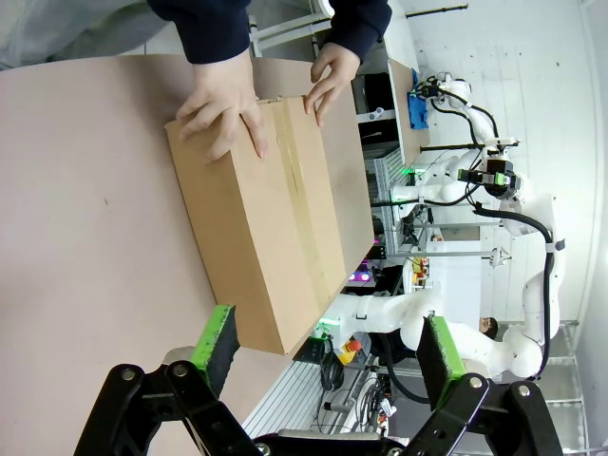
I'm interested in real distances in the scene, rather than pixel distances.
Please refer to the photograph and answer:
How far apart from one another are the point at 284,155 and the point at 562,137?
129.70 inches

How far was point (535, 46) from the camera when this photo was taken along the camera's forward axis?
2.328 m

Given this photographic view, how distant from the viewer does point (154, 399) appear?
93mm

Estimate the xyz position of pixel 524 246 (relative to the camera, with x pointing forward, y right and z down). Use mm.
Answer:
(3087, 2301, 138)

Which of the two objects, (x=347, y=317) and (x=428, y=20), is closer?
(x=347, y=317)

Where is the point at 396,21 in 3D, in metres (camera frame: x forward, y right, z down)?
(1.933, 0.613, -1.408)

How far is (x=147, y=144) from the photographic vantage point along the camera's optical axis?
39.6 cm

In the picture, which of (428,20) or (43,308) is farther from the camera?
(428,20)

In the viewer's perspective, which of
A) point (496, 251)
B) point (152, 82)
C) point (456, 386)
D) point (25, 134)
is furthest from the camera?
point (496, 251)

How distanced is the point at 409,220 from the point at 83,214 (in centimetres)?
206.3

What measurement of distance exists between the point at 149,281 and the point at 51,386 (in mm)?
181

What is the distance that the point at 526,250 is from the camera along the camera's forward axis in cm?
309.2

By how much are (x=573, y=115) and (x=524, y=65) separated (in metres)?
0.664

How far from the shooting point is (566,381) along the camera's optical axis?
2.797 meters

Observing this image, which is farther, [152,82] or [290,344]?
[290,344]

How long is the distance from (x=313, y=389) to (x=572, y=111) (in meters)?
3.255

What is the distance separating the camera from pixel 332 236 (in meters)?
0.614

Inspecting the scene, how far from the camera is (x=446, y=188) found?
1764 millimetres

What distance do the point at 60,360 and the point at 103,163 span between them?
22.3 centimetres

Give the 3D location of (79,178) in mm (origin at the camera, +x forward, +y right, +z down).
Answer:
(315, -243, -60)

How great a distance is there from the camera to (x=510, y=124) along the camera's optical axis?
8.911 ft

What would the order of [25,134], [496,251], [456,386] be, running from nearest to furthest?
[456,386] < [25,134] < [496,251]

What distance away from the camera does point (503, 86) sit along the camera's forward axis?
8.573ft
